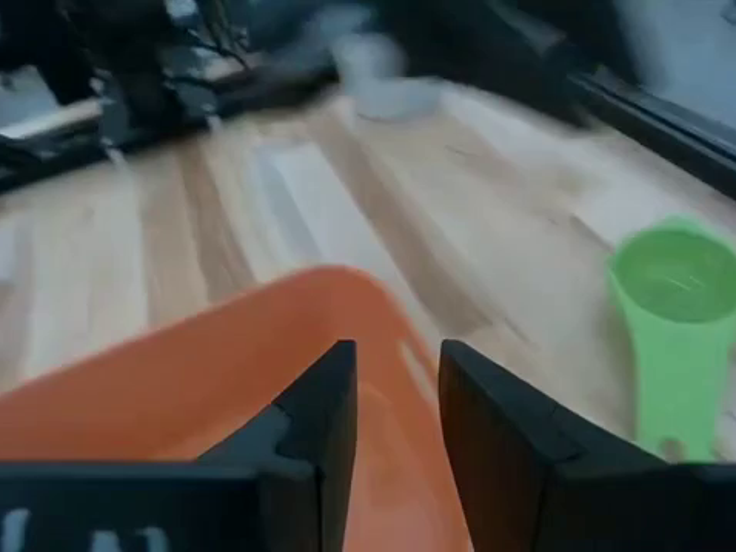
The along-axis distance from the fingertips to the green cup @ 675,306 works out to 6 in.
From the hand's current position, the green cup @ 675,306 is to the right.
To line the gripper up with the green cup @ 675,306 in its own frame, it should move 7 in right and 2 in down.
